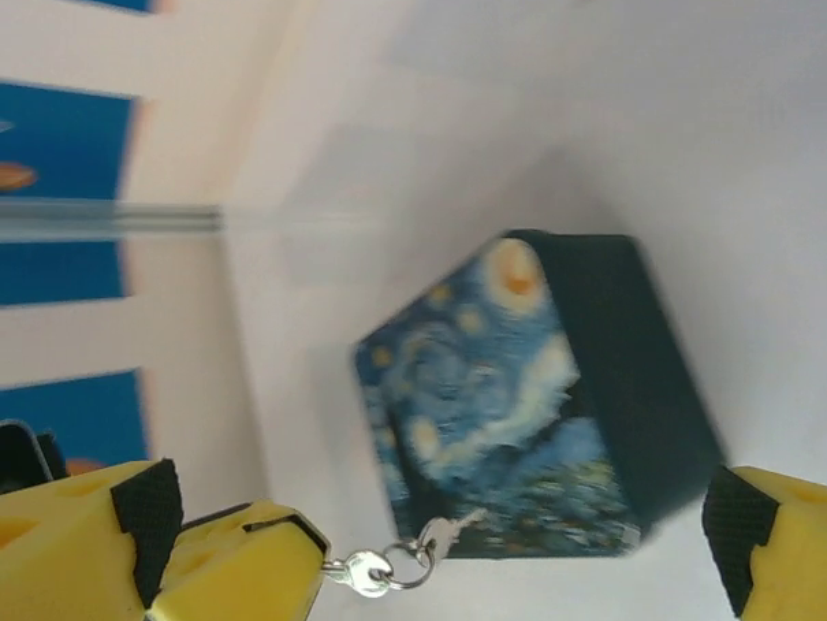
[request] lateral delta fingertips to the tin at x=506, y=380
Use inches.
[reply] 1.1 inches to the right
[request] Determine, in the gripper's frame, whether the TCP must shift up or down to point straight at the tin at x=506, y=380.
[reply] down
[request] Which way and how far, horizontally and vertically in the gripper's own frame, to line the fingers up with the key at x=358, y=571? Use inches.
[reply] 0.9 inches to the left, 2.3 inches down
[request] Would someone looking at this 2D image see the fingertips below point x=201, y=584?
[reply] no
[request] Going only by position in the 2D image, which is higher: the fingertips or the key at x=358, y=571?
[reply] the fingertips
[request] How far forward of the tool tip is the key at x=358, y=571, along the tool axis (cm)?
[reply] 2.6 centimetres
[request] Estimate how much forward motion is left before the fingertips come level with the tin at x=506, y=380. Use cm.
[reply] 11.9 centimetres
